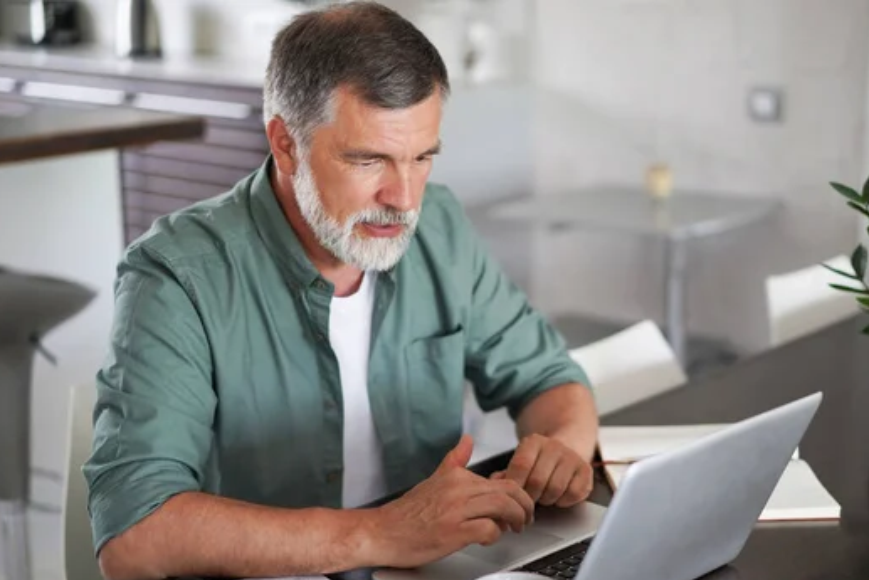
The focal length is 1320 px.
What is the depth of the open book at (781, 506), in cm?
158.5
